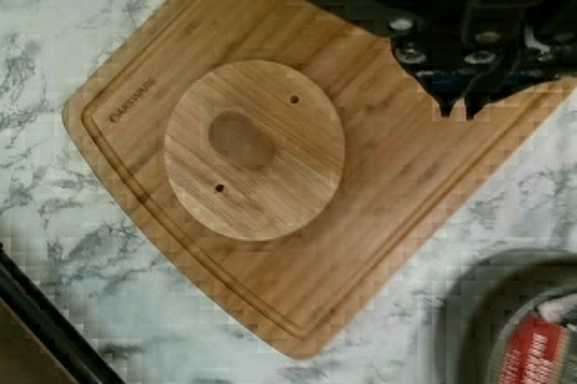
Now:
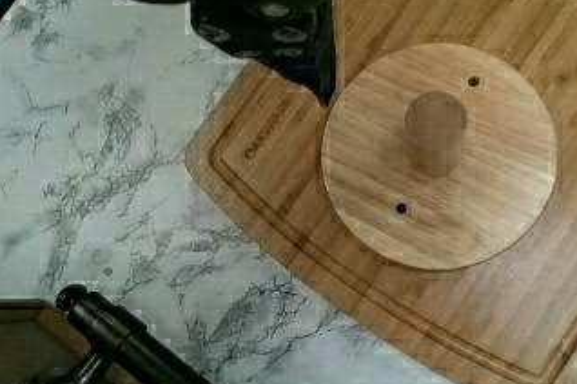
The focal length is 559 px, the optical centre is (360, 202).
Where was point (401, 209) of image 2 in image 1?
[220, 188]
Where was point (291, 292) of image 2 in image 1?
[133, 234]
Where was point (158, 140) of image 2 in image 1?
[47, 89]
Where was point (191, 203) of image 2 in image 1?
[66, 148]
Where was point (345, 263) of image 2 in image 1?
[176, 221]
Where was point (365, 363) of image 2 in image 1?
[181, 298]
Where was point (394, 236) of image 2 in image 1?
[210, 208]
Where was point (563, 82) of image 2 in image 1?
[370, 111]
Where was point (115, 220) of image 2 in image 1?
[2, 149]
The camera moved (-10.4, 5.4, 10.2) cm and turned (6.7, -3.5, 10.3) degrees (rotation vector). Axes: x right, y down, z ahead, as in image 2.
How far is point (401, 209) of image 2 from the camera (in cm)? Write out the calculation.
In image 1: (220, 188)
Lens distortion: small
Corrected for the turn = (220, 188) rotated by (-6.7, 3.5, -10.3) degrees = (260, 275)
Disparity in x = 260 - 401 = -141 px
Pixels from centre = 260 - 360 = -100 px
Depth = (focal length * move right - pixels from centre * move ahead) / disparity = (559 * (-10.4) - (-100) * 10.2) / (-141) = (-5813.6 - (-1020)) / (-141) = -4793.6 / (-141) = 34.0 cm
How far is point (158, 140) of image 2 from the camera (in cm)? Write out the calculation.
In image 1: (47, 89)
Lens distortion: small
Corrected for the turn = (47, 89) rotated by (-6.7, 3.5, -10.3) degrees = (85, 210)
Disparity in x = 85 - 158 = -73 px
Pixels from centre = 85 - 360 = -275 px
Depth = (focal length * move right - pixels from centre * move ahead) / disparity = (559 * (-10.4) - (-275) * 10.2) / (-73) = (-5813.6 - (-2805)) / (-73) = -3008.6 / (-73) = 41.2 cm
